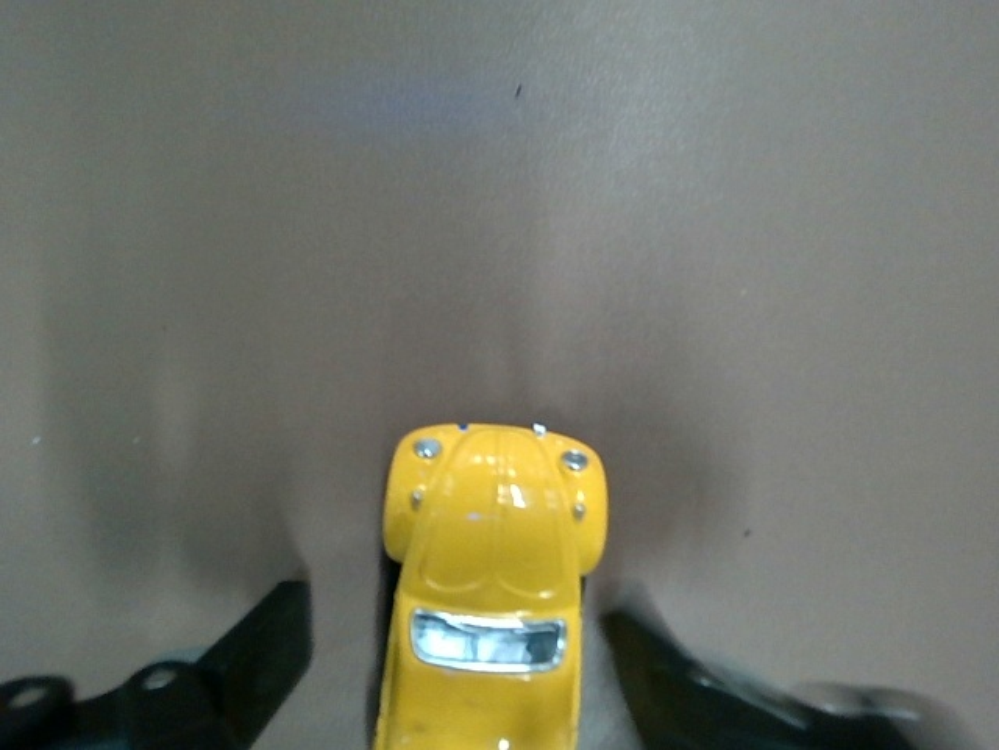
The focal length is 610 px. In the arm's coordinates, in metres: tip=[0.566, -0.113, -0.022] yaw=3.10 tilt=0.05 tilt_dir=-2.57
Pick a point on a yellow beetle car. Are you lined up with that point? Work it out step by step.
Yellow beetle car: at (494, 524)
Where the gripper would land: (463, 597)
Gap right in the picture ≈ 0.007 m
Gap up in the picture ≈ 0.037 m
Picture right, in the arm's axes = (cos(yaw), sin(yaw)) = (cos(3.10), sin(3.10)) = (-0.999, 0.042)
Picture up, in the arm's axes = (-sin(yaw), cos(yaw)) = (-0.042, -0.999)
Move = gap right × picture right + gap up × picture up = 0.007 × (-0.999, 0.042) + 0.037 × (-0.042, -0.999) = (-0.009, -0.037) m
New position = tip + move = (0.566, -0.113) + (-0.009, -0.037) = (0.557, -0.150) m
Distance to move = √((-0.009)² + (-0.037)²) = 0.038 m
Lined up (within 0.02 m)? 0.038 ≥ 0.02, so no
